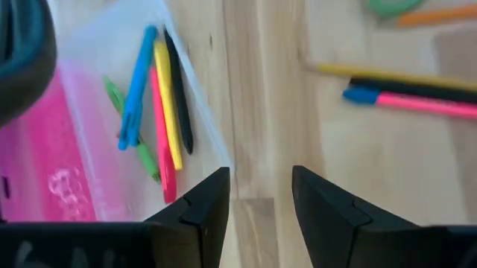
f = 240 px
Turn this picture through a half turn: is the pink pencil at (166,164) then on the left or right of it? right
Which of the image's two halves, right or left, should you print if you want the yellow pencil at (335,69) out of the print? left
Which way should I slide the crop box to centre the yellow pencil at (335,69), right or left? right
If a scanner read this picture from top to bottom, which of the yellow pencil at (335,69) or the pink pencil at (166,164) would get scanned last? the pink pencil
